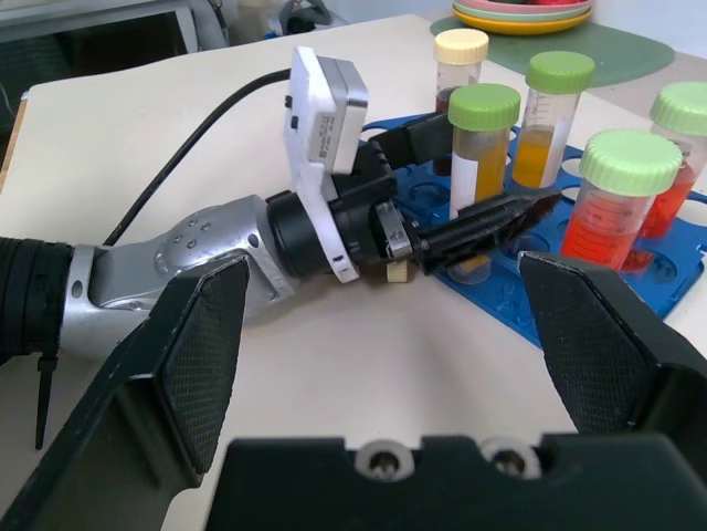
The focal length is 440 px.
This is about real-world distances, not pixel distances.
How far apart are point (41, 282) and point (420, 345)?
0.193m

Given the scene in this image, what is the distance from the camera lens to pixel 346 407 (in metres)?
0.223

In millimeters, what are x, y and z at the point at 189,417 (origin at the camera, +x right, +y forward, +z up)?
(-25, 69, -24)

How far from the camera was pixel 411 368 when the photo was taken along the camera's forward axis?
23.8 cm

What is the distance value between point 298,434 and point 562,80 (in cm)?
23.1

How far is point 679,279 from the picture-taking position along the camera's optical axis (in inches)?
8.89

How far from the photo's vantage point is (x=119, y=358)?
0.210 feet

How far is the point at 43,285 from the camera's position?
201 mm

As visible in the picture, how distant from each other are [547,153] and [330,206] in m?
0.147

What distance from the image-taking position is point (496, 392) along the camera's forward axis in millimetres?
224

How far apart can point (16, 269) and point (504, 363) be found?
245mm

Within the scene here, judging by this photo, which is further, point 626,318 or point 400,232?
point 400,232

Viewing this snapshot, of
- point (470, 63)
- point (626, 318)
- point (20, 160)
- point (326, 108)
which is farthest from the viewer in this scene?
point (20, 160)

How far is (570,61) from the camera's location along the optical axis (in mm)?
243

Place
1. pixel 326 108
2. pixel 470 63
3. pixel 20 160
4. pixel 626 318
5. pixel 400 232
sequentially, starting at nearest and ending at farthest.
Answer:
pixel 626 318, pixel 326 108, pixel 400 232, pixel 470 63, pixel 20 160

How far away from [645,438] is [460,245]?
0.574ft

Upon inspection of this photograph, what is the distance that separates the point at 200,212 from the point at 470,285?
6.32 inches

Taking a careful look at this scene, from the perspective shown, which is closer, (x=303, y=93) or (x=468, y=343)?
(x=303, y=93)

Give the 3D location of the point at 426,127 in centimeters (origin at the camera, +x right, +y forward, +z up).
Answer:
(4.8, 26.7, 8.3)

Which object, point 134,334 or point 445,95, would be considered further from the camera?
point 445,95

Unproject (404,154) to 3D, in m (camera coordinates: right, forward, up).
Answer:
(0.035, 0.273, 0.068)

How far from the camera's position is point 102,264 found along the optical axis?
22.2 centimetres

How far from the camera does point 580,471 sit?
0.046 m
